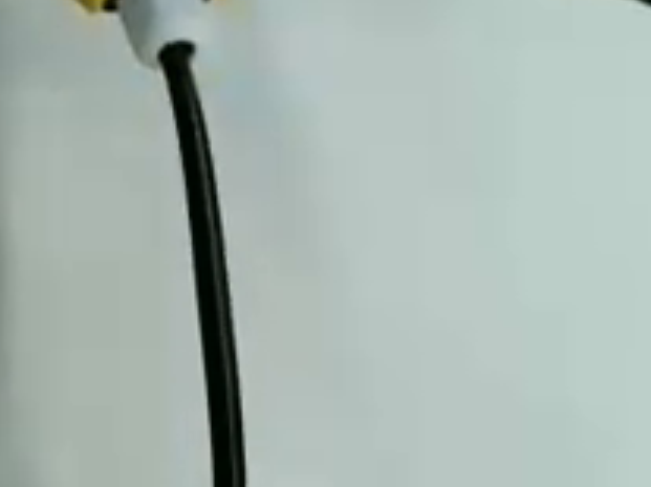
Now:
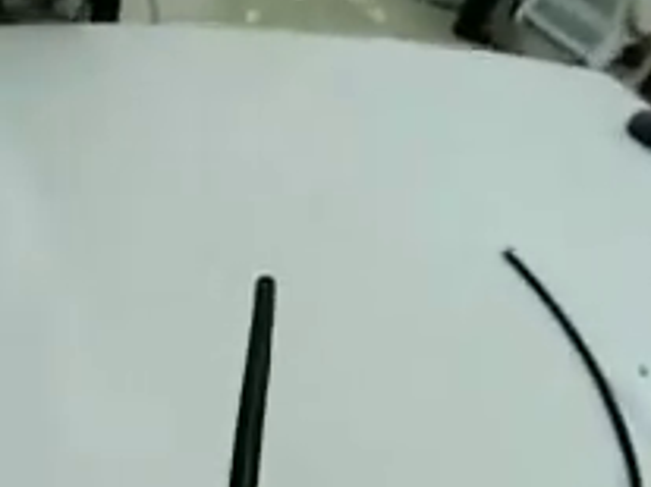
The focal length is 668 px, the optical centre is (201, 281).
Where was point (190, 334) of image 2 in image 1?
[518, 192]
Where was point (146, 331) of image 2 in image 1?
[489, 182]
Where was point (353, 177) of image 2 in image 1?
[610, 106]
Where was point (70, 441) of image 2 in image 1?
[451, 248]
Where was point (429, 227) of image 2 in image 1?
out of view
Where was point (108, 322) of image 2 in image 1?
[463, 169]
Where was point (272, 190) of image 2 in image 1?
[556, 100]
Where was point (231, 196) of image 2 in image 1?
[529, 97]
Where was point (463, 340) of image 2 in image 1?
out of view
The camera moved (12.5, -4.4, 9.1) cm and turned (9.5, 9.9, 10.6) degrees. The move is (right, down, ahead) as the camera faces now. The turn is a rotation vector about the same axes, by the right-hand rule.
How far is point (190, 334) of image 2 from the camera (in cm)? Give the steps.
In image 1: (518, 192)
Lens distortion: too large to triangulate
Estimated depth ≈ 31.9 cm
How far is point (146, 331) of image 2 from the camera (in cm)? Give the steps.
In image 1: (489, 182)
Lens distortion: too large to triangulate
Estimated depth ≈ 31.6 cm
